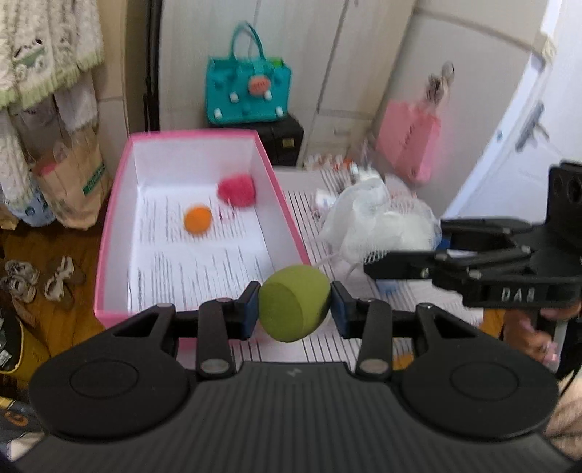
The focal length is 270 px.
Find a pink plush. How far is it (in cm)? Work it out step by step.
Position in the image: (237, 189)
Edge pixels: (233, 176), (238, 207)
Size in the image = √((238 - 233)² + (207 - 176)²) = 31 px
Actual size ≈ 5.2 cm
Distance from the camera = focal length · actual size / size in the image = 270 · 5.2 / 31 = 45.3 cm
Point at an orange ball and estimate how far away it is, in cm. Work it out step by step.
Position in the image: (199, 215)
Edge pixels: (198, 205), (198, 234)
Size in the image = 234 - 205 = 29 px
Actual size ≈ 4.1 cm
Distance from the camera = focal length · actual size / size in the image = 270 · 4.1 / 29 = 38.2 cm
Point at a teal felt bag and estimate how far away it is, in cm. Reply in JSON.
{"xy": [247, 91], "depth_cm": 84.3}
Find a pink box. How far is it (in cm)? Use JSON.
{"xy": [150, 261], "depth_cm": 33.3}
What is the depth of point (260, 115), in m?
0.934
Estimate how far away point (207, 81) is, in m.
0.758
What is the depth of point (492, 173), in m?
0.821
